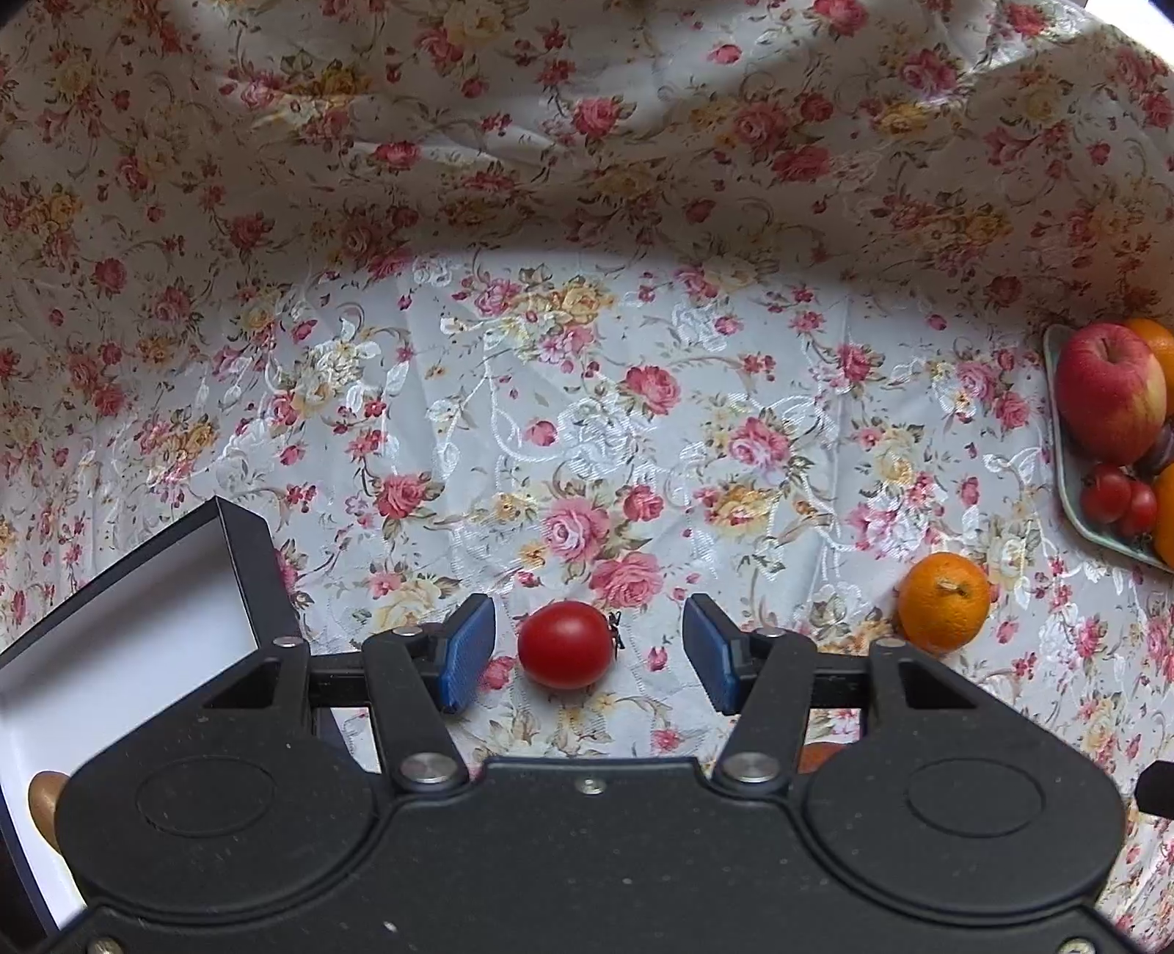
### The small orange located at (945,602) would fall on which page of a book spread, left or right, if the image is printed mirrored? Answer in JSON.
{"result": "left"}

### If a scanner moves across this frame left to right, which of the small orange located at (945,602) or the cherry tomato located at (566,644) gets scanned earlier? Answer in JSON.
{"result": "the cherry tomato"}

